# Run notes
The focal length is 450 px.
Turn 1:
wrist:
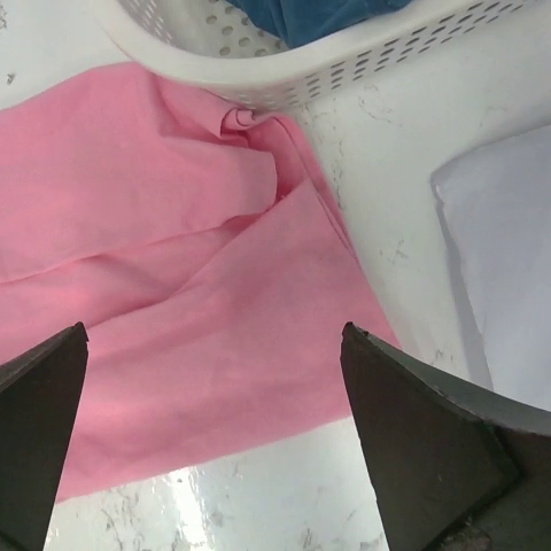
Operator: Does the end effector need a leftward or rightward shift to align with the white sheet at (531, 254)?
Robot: right
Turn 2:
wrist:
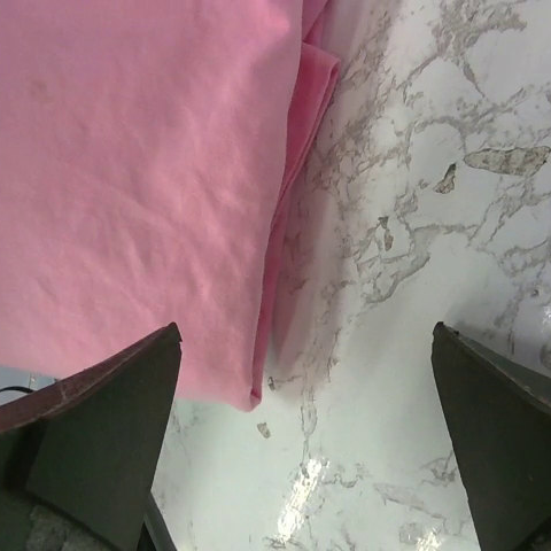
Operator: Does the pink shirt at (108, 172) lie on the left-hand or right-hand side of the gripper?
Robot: left
